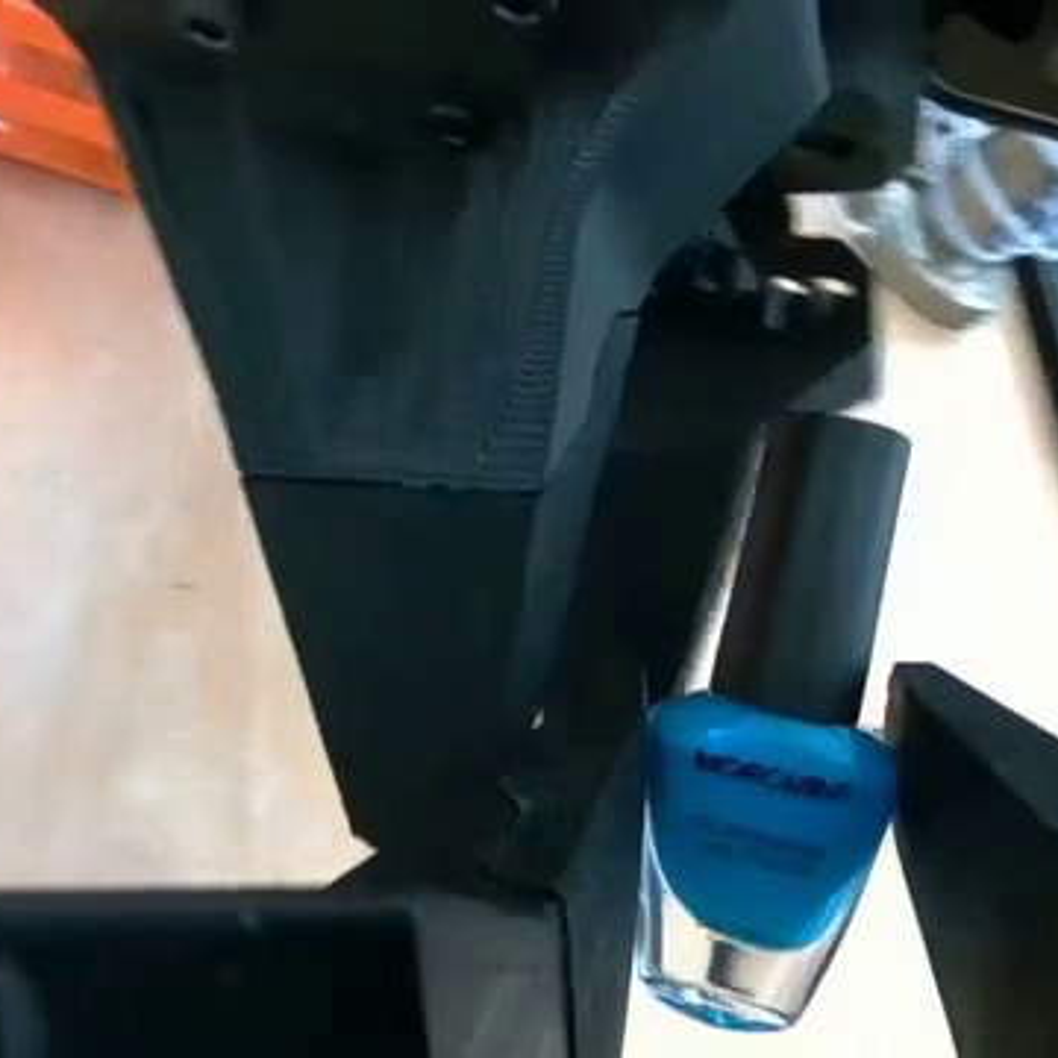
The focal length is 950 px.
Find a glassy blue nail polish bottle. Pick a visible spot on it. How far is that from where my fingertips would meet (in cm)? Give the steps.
Where the fingertips would meet: pixel (758, 692), depth: about 10.9 cm
Glassy blue nail polish bottle: pixel (768, 774), depth: about 8.9 cm
Forward = object depth - fingertip depth = 8.9 - 10.9 = -2.0 cm
Right of the fingertips: about -0.1 cm
Down from the fingertips: about 0.4 cm
Straight-line distance = sqrt(forward^2 + right^2 + down^2) = sqrt((-2.0)^2 + (-0.1)^2 + 0.4^2) = 2.0 cm
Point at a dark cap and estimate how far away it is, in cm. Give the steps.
Pixel: (827, 495)
Edges: (782, 712), (841, 418)
Size in the image = sqrt((841 - 782)^2 + (712 - 418)^2) = 300 px
Actual size: about 3.0 cm
Depth = focal length * actual size / size in the image = 950 * 3.0 / 300 = 9.5 cm
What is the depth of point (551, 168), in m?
0.07
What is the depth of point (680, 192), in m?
0.07
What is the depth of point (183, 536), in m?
0.21
